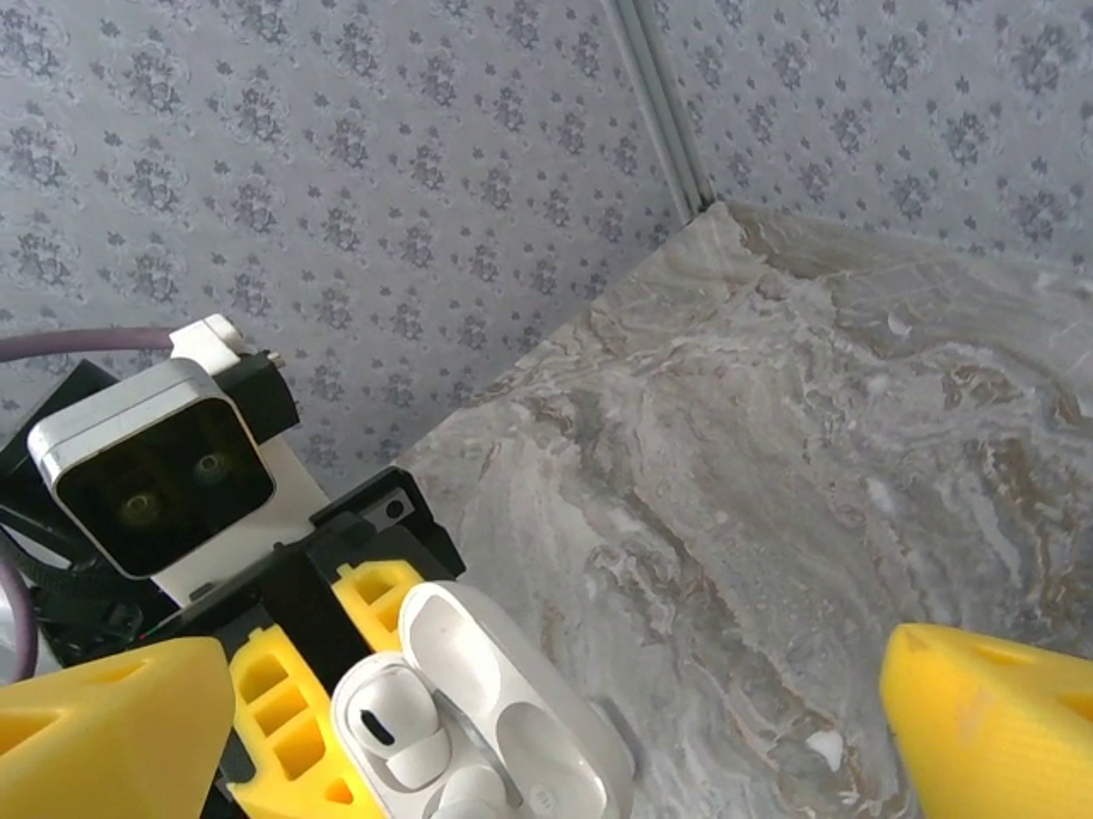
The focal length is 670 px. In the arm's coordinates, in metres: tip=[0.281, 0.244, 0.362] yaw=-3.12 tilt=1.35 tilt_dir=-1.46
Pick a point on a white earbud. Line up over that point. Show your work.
White earbud: at (393, 715)
Where the gripper would land: (640, 763)
Error right in the image ~ -0.043 m
Error up in the image ~ 0.012 m
Image right, in the arm's axes = (cos(yaw), sin(yaw)) = (cos(-3.12), sin(-3.12)) = (-1.000, -0.022)
Image up, in the arm's axes = (-sin(yaw), cos(yaw)) = (0.022, -1.000)
Move = error right * image right + error up * image up = -0.043 * (-1.000, -0.022) + 0.012 * (0.022, -1.000) = (0.043, -0.011) m
Goal = tip + move = (0.281, 0.244) + (0.043, -0.011) = (0.324, 0.233) m
Length of the move = sqrt(0.043**2 + (-0.011)**2) = 0.044 m
Lined up already (within 0.02 m)? 0.044 >= 0.02, so no
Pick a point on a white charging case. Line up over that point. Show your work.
White charging case: at (567, 760)
Where the gripper would land: (640, 763)
Error right in the image ~ -0.012 m
Error up in the image ~ 0.002 m
Image right, in the arm's axes = (cos(yaw), sin(yaw)) = (cos(-3.12), sin(-3.12)) = (-1.000, -0.022)
Image up, in the arm's axes = (-sin(yaw), cos(yaw)) = (0.022, -1.000)
Move = error right * image right + error up * image up = -0.012 * (-1.000, -0.022) + 0.002 * (0.022, -1.000) = (0.012, -0.002) m
Goal = tip + move = (0.281, 0.244) + (0.012, -0.002) = (0.293, 0.242) m
Length of the move = sqrt(0.012**2 + (-0.002)**2) = 0.012 m
Lined up already (within 0.02 m)? 0.012 < 0.02, so yes
